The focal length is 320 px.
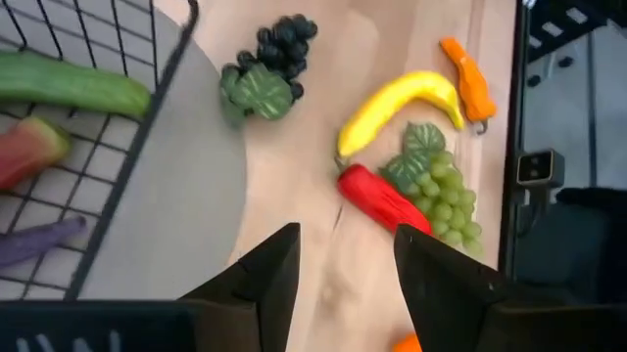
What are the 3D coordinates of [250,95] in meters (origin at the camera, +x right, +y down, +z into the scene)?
(-0.057, -0.073, 0.274)

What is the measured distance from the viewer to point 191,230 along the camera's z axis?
0.936 feet

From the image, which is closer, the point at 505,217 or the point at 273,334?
the point at 273,334

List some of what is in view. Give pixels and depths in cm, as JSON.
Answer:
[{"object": "basket", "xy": [98, 98], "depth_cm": 25.0}]

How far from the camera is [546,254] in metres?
0.47

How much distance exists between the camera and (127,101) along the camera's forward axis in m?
0.26

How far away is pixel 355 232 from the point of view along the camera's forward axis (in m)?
0.35

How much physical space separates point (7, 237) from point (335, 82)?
0.33m

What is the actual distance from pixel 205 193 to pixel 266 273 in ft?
0.81

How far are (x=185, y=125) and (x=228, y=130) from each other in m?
0.04

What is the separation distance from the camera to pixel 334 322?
0.32 meters

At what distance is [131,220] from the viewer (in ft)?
0.88

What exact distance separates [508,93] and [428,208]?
1.019ft

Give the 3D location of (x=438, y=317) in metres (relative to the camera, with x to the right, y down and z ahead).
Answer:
(0.027, 0.031, 0.070)

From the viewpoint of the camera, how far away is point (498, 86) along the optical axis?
511 millimetres

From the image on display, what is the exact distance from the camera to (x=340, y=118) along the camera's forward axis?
37.7cm

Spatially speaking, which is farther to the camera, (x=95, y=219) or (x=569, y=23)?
(x=569, y=23)

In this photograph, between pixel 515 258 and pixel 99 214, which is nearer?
pixel 99 214
